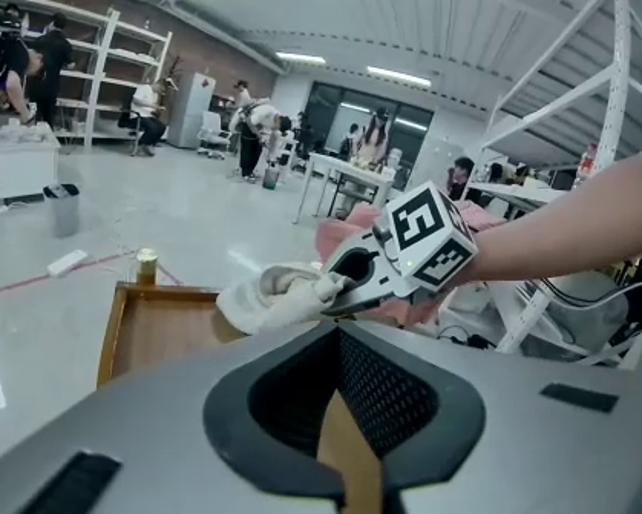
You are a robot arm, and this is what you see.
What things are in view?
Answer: A wooden tray, an off-white cloth, a can, a hand-held gripper with a marker cube, a bin, tables, shelves, chairs and several people.
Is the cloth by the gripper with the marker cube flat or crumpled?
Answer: Crumpled
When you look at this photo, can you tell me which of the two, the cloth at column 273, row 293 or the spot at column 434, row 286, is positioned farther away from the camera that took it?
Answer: The cloth at column 273, row 293.
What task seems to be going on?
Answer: Someone seems to be handling an off-white cloth at a wooden tray with a hand-held gripper.
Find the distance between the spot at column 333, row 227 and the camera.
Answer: 0.98 m.
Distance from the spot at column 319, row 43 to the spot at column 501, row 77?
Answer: 3.30 m.
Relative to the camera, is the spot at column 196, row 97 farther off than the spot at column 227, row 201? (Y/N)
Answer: Y.
